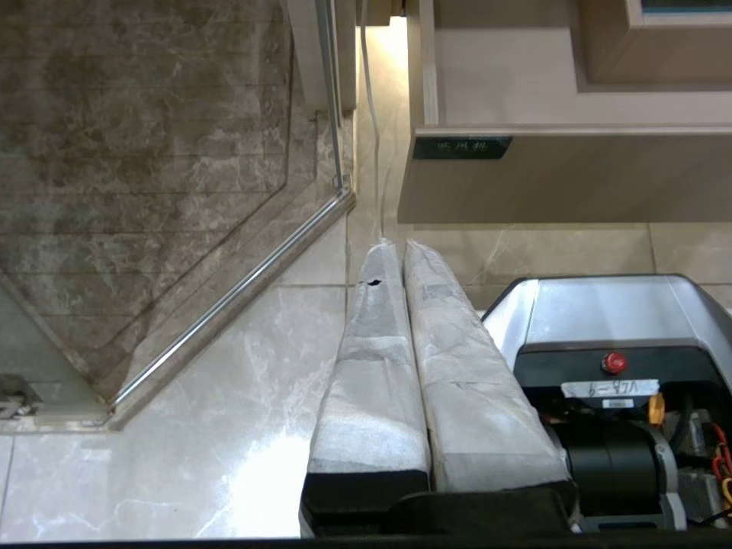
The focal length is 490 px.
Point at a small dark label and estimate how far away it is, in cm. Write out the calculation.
Pixel: (463, 147)
Opposite edges: (414, 147), (508, 147)
Size in the image = 508 - 414 = 94 px
Physical size ~ 9.7 cm
Distance from the camera = focal length * physical size / size in the image = 490 * 9.7 / 94 = 50.6 cm
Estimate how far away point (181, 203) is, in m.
0.948
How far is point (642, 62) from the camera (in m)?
0.677
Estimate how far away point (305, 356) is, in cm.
89.0
